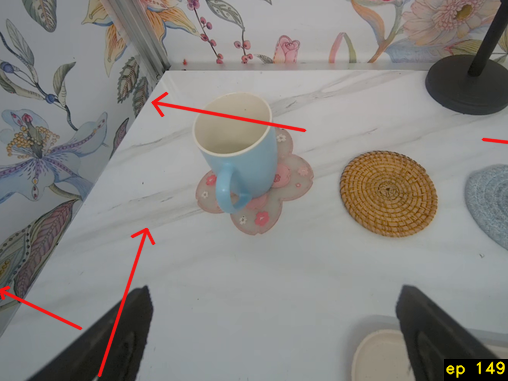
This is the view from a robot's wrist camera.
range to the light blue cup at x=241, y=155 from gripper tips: 0.16 m
